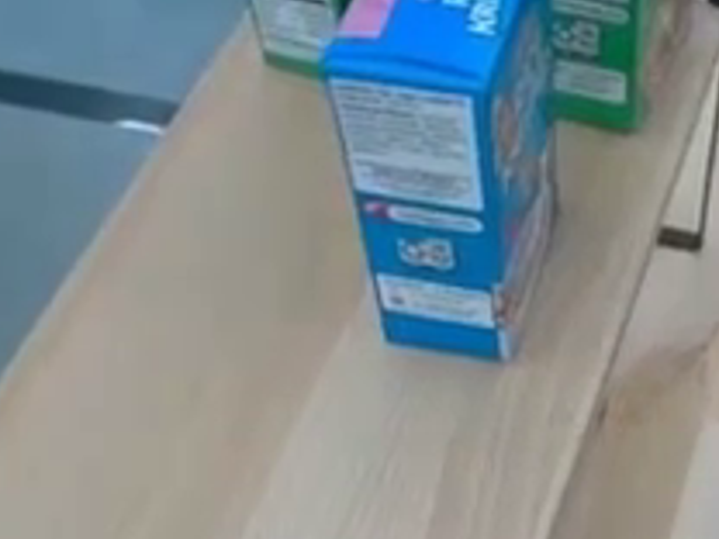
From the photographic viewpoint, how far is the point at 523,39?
0.988 ft

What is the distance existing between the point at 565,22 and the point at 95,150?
1630mm

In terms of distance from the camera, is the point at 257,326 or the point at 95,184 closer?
the point at 257,326

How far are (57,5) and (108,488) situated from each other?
6.562 ft

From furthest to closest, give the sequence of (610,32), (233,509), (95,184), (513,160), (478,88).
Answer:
(95,184)
(610,32)
(233,509)
(513,160)
(478,88)

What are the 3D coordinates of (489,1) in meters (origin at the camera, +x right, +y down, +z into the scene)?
(0.033, -0.067, 0.291)

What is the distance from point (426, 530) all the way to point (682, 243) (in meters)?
0.297

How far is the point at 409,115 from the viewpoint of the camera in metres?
0.290

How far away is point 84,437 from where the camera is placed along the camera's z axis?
1.207 feet

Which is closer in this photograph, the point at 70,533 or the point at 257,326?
the point at 70,533

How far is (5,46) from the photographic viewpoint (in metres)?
2.151

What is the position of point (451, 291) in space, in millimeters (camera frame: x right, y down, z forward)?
(28, 7, 339)

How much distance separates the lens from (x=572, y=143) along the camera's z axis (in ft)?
1.380

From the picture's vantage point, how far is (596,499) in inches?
19.13

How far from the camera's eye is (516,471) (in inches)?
13.26

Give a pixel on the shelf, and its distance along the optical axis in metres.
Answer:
[364,516], 0.335 metres

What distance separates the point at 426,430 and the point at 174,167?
15.7 centimetres

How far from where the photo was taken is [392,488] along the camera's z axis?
13.37 inches
